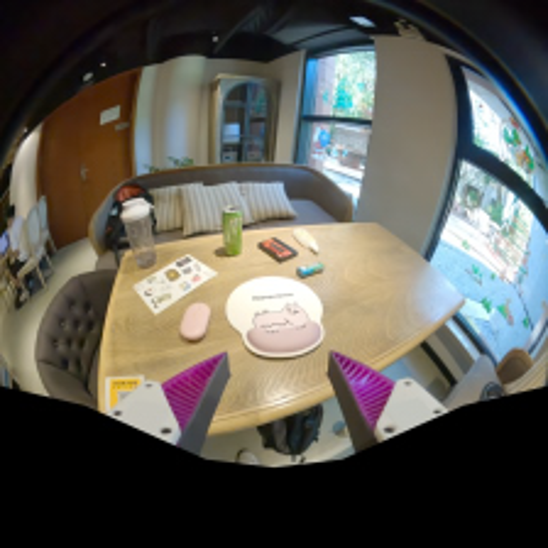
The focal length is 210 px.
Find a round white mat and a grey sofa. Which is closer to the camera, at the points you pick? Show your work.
Round white mat: at (270, 302), depth ≈ 52.0 cm
Grey sofa: at (311, 187), depth ≈ 173.6 cm
Comparison: 52.0 < 173.6
Closer: round white mat
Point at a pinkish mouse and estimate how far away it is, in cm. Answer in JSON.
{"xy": [196, 321], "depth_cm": 43.1}
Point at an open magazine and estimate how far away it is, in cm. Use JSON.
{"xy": [172, 282], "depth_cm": 55.2}
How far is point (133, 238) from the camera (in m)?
0.515
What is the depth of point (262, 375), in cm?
36.8
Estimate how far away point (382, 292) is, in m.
0.578
